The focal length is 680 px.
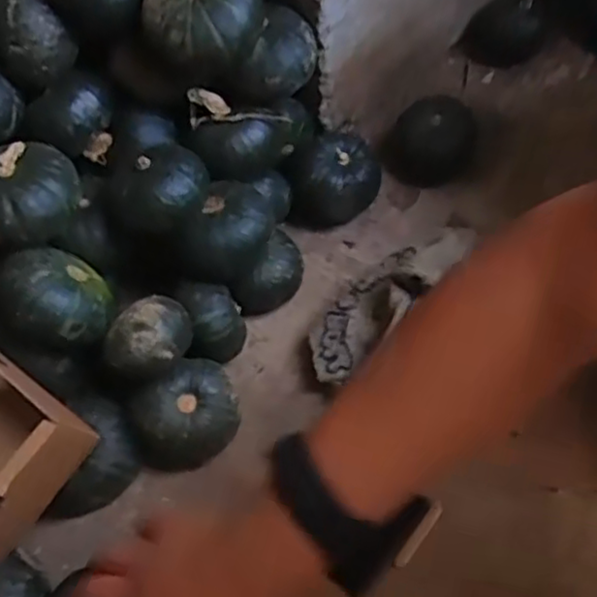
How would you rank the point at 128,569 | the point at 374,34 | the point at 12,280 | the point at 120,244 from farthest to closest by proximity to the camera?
the point at 374,34 > the point at 120,244 > the point at 12,280 > the point at 128,569

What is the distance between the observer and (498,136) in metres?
0.672

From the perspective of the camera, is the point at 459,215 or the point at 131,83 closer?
the point at 131,83

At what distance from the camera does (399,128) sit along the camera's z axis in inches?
26.61

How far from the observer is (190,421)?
0.542 meters

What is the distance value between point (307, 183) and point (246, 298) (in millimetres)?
124

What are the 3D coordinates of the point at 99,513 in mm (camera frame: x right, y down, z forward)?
(-164, 178, 575)

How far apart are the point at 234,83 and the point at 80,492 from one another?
347mm

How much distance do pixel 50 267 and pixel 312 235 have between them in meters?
0.260

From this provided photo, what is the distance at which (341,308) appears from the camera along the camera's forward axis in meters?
0.597

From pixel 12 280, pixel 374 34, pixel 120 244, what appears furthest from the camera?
pixel 374 34

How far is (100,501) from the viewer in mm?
555

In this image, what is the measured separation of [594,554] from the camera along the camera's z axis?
0.520m

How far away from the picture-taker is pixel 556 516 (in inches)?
20.98

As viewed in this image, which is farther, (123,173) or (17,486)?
(123,173)

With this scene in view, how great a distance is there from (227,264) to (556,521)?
1.118 feet

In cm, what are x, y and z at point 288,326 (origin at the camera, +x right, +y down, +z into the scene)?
(-0.9, 2.6, 63.6)

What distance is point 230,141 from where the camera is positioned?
577 mm

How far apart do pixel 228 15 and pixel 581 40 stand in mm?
577

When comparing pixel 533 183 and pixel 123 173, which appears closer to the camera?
pixel 123 173

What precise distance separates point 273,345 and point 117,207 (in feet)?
0.616

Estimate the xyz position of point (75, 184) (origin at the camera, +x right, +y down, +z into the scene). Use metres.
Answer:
(-0.174, -0.089, 0.547)

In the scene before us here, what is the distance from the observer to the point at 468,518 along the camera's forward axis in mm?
530
